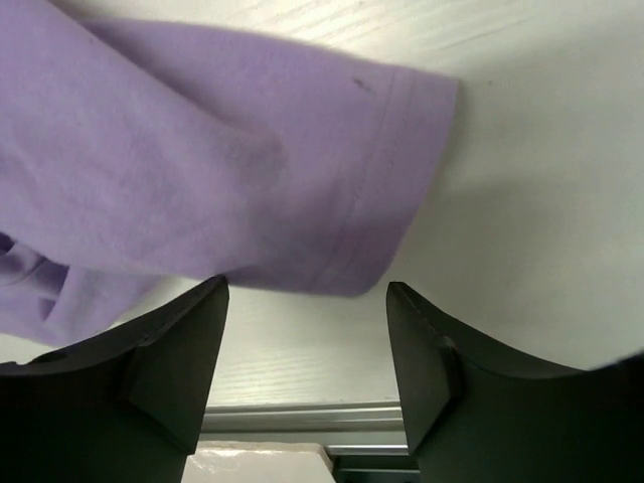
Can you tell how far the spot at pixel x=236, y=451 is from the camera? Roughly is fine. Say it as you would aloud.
twenty-eight centimetres

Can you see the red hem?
no

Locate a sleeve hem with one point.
x=382, y=221

